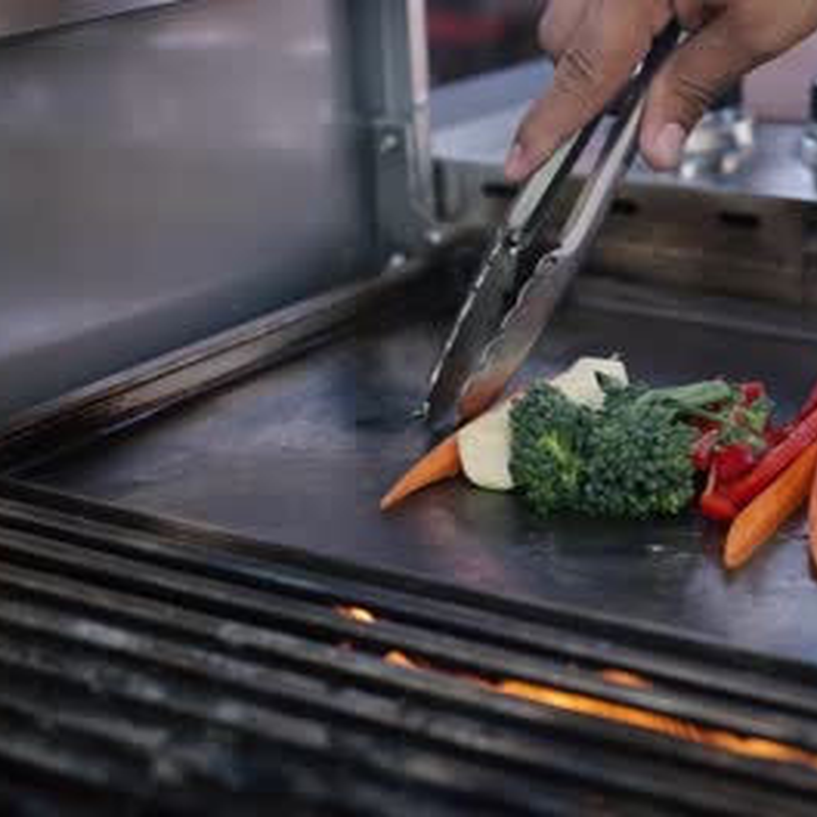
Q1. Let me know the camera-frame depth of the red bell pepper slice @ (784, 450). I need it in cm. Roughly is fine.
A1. ~114 centimeters

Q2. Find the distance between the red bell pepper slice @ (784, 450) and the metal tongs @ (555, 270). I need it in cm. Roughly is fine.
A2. ~12 centimeters

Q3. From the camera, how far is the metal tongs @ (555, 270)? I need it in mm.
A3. ~1183 millimeters

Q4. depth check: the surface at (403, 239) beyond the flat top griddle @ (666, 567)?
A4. Yep

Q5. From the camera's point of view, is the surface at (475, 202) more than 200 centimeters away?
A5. Nope

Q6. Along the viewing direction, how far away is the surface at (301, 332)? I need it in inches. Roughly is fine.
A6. ~51 inches

